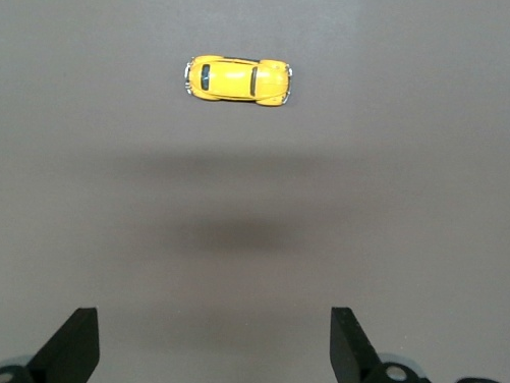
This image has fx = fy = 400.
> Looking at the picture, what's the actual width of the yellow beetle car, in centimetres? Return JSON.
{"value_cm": 4.3}
